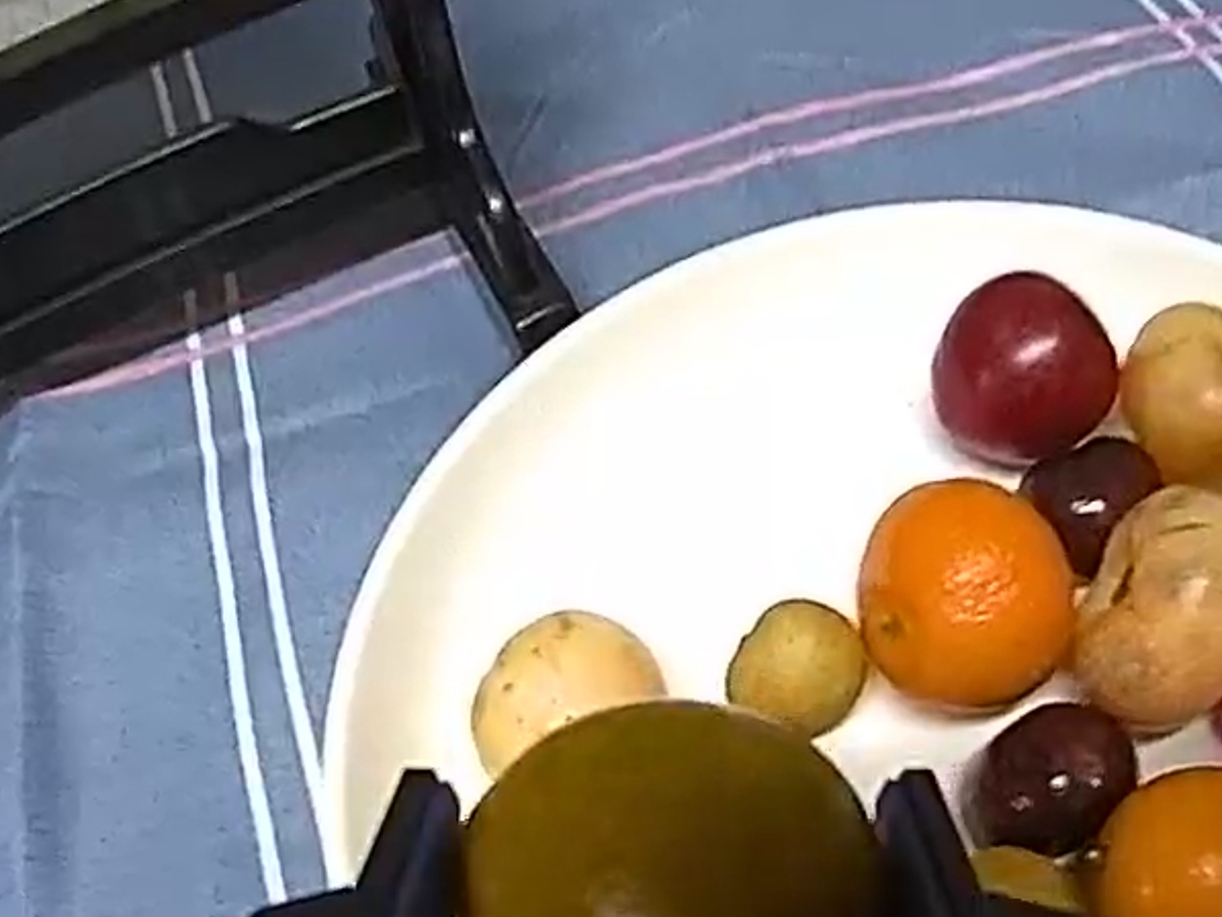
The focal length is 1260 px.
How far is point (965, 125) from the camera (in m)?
0.340
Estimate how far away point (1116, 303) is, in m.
0.282
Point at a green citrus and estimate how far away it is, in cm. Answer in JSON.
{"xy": [674, 897], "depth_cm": 9.9}
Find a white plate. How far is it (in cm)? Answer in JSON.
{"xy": [664, 406], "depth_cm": 28.5}
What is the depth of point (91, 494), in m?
0.316
